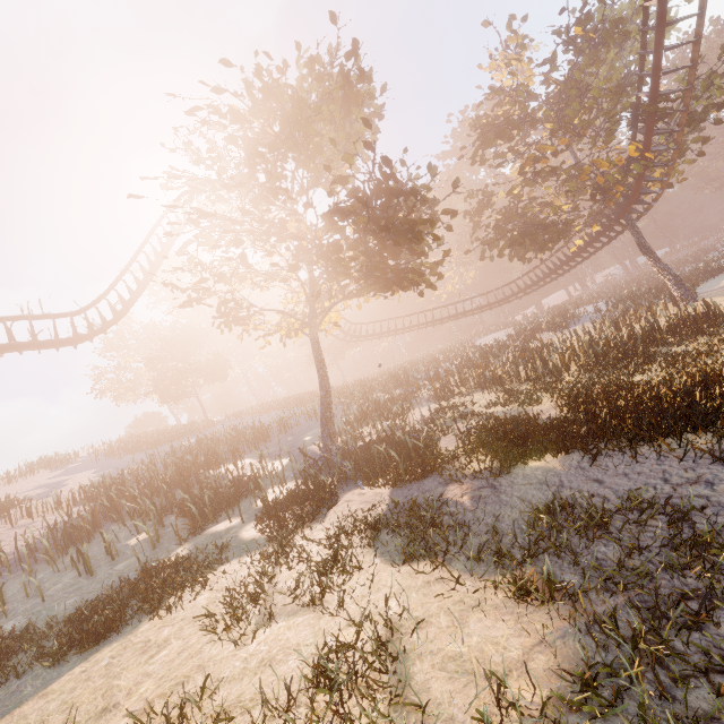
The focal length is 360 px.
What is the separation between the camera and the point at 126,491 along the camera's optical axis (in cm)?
1714

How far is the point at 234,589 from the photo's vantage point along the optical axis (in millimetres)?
6902

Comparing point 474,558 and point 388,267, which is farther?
point 388,267

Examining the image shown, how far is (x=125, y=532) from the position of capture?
42.5 feet

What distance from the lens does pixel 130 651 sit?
6453mm

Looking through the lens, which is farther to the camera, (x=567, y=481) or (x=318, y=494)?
(x=318, y=494)

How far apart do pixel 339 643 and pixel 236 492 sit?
8.88 metres

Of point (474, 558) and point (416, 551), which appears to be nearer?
point (474, 558)

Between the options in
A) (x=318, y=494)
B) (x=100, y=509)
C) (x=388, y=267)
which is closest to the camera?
(x=318, y=494)

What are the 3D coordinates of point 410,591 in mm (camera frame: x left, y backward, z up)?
(-733, -5520, -3493)

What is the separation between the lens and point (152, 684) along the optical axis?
5.44 meters

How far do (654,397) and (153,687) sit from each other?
11615mm

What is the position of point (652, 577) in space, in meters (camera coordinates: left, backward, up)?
(-3.38, -4.21, -2.51)

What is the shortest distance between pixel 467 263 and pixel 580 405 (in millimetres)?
47554

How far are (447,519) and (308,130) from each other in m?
13.2

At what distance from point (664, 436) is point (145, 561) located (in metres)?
13.2

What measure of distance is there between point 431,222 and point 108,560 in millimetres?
14167

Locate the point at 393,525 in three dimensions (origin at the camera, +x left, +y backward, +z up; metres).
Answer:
(-0.63, -7.29, -3.29)

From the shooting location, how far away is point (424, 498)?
8.14 meters

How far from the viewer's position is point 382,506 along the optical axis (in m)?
8.91

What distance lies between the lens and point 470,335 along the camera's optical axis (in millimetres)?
55875

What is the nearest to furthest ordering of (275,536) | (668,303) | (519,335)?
(275,536), (668,303), (519,335)

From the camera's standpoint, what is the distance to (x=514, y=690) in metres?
3.53
